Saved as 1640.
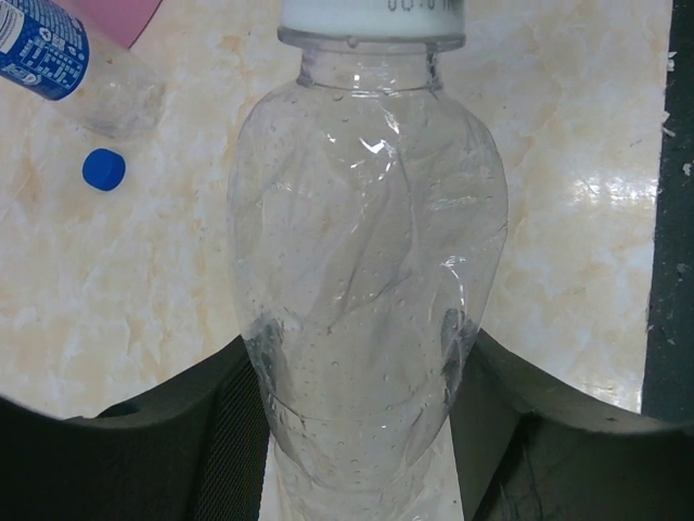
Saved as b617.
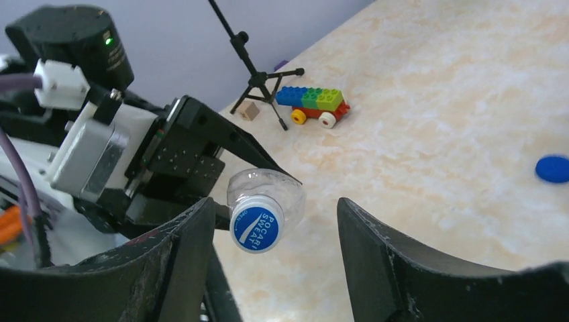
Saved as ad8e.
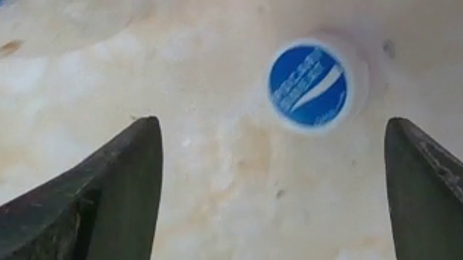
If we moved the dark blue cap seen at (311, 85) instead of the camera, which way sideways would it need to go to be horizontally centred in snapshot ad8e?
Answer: Left
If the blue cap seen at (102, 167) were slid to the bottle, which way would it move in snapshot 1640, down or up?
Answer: Up
